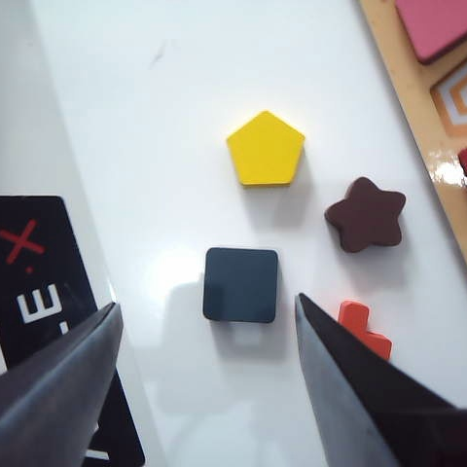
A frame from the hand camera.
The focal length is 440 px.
### If the arms must not cross, with one working from the image's left and the other from its right, which object goes to the right arm, the brown star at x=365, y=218 or the slate-blue square wooden cube at x=241, y=276?
the brown star

### If I exchange the positions of the yellow pentagon and the brown star, which way does the yellow pentagon travel in this photo, left or right?
right

### Zoomed in at the bottom of this image and scrolling up, which of the yellow pentagon or the brown star comes into view first?
the brown star

### If you crop this photo a little at a time from the top edge, which of the yellow pentagon or the slate-blue square wooden cube at x=241, y=276 gets cut off first?
the yellow pentagon

